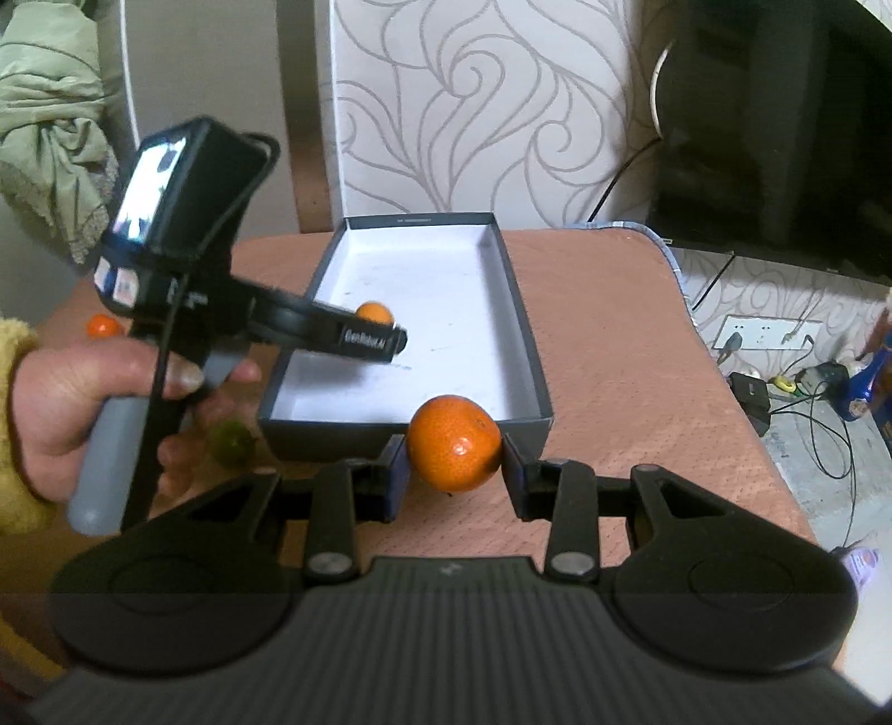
**Before I do anything, I need to know how wide the orange at (453,441) is. Measure in meters. Return JSON.**
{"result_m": 0.032}

**Checking: how far is the dark shallow box from my camera right now (meters)? Return JSON.**
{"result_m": 0.423}

